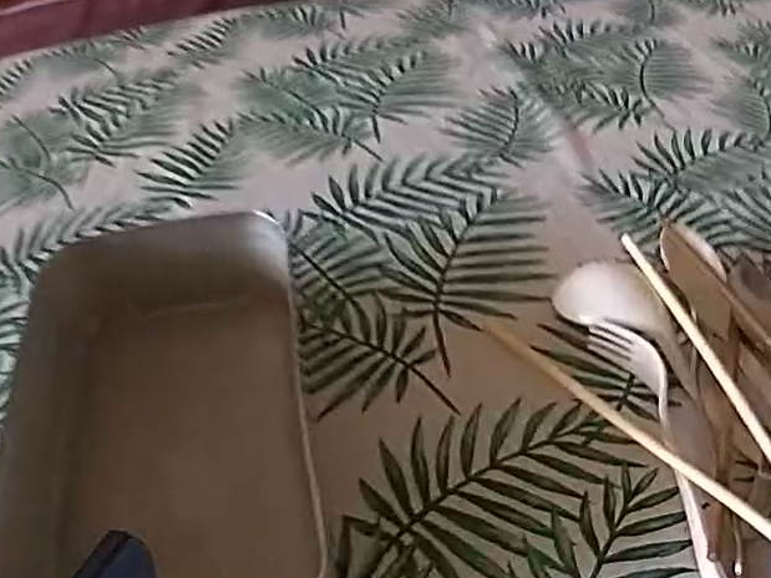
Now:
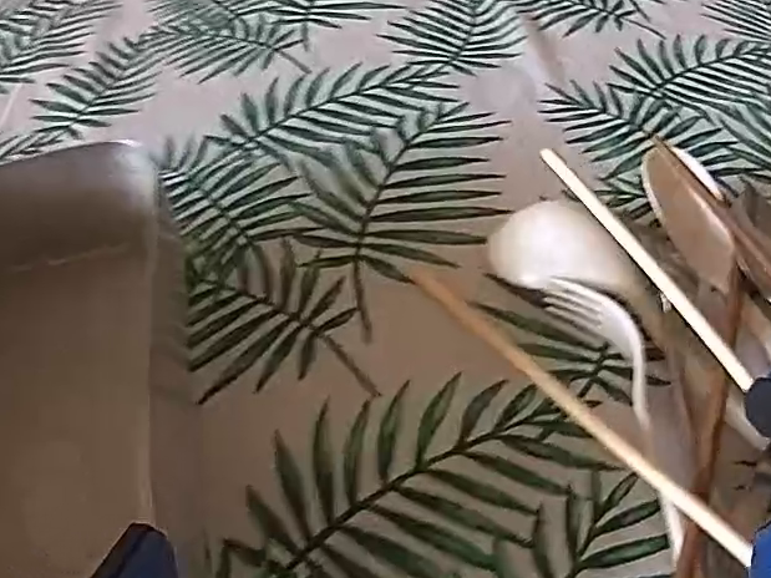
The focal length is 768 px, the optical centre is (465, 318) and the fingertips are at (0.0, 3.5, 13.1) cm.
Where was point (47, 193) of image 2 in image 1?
[182, 254]
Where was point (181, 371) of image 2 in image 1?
[303, 395]
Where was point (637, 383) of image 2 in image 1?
[661, 404]
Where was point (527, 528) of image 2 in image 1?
[576, 507]
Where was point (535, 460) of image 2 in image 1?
[581, 459]
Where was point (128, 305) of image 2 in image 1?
[257, 345]
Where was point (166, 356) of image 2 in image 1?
[302, 378]
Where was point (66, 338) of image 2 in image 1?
[202, 369]
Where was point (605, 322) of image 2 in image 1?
[636, 357]
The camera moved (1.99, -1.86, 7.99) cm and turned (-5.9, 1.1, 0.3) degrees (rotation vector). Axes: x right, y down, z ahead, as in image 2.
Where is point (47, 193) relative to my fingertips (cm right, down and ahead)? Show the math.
Same point in image 1: (182, 254)
Lens distortion: too large to triangulate
Estimated depth: about 26.2 cm
Right of the camera: about -16.1 cm
Down from the camera: about -4.8 cm
From the fingertips = (right, down, depth) - fingertips = (-16.1, -4.8, 26.2) - (0.0, 3.5, 13.1) = (-16.1, -8.3, 13.1) cm
Between the fingers? no
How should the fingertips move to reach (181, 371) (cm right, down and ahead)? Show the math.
Same point in image 1: (303, 395)
Lens distortion: too large to triangulate
Estimated depth: about 23.8 cm
Right of the camera: about -9.3 cm
Down from the camera: about 1.7 cm
From the fingertips = (right, down, depth) - fingertips = (-9.3, 1.7, 23.8) - (0.0, 3.5, 13.1) = (-9.3, -1.8, 10.7) cm
Between the fingers? no
